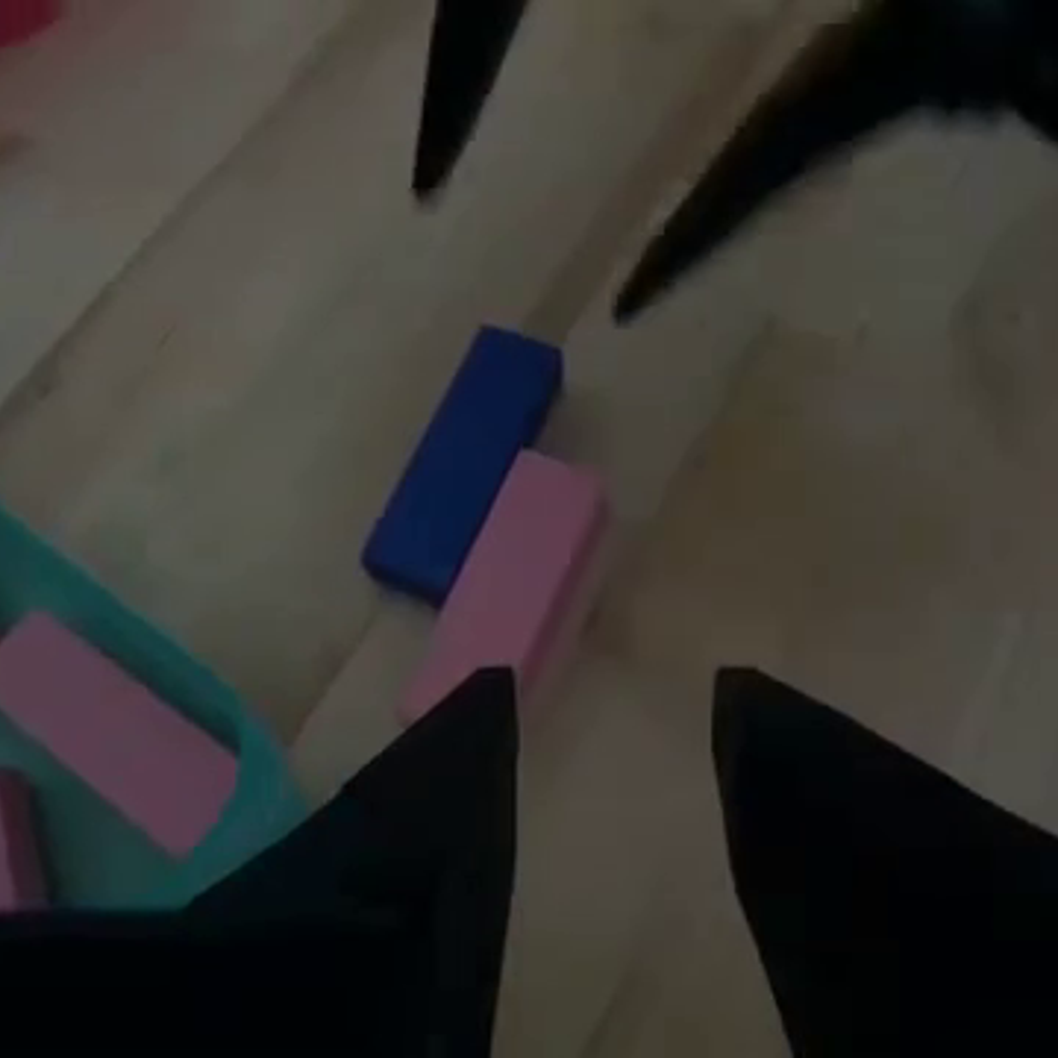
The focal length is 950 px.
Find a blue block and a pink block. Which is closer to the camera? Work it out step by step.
Blue block: at (495, 409), depth: about 24.7 cm
Pink block: at (148, 759), depth: about 21.6 cm
Depths: 21.6 < 24.7
Answer: pink block
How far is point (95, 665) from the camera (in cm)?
22.6
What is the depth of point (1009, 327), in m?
0.26
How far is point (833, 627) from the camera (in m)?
0.23
